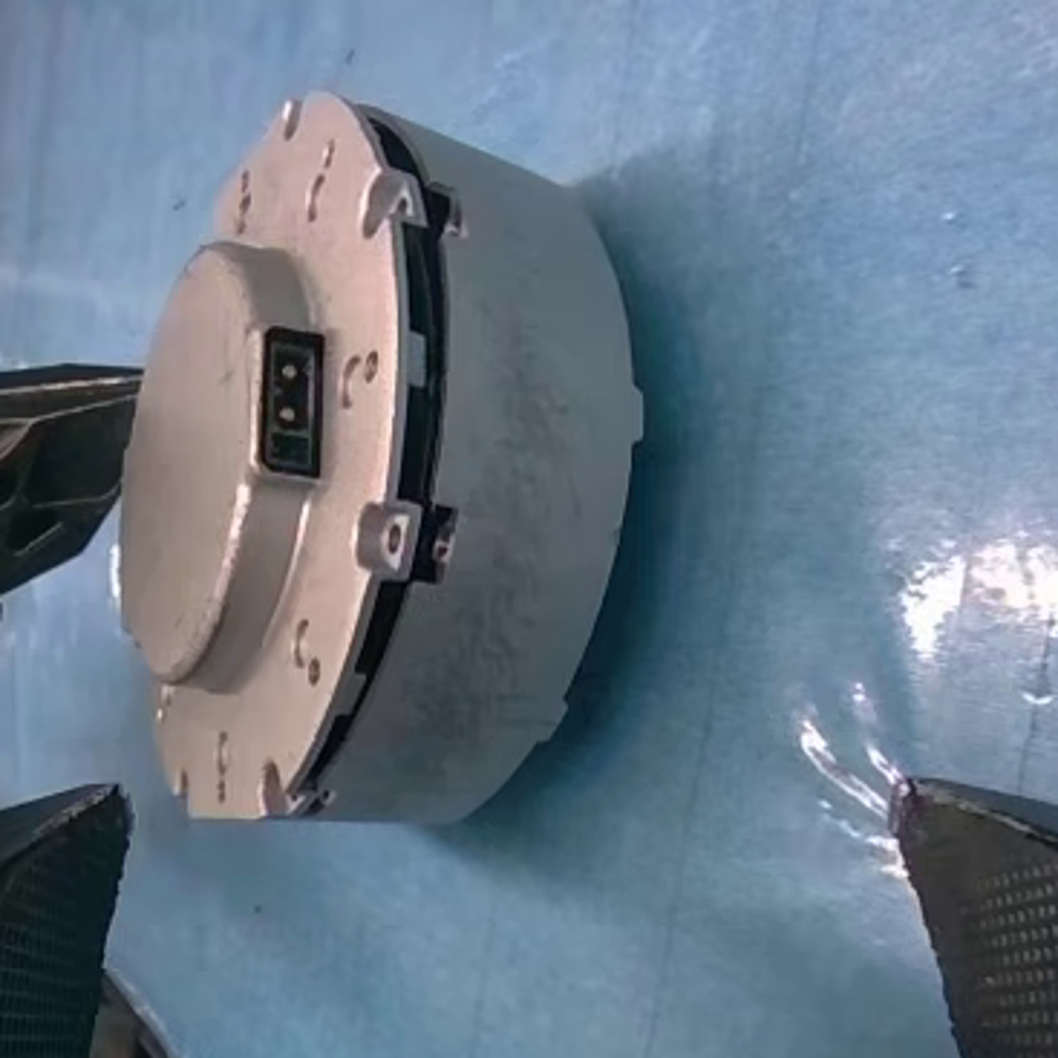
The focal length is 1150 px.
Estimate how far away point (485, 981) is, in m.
0.170
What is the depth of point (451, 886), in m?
0.178
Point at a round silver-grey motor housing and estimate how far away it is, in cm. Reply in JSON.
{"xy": [387, 416], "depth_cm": 11.7}
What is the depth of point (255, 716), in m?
0.142
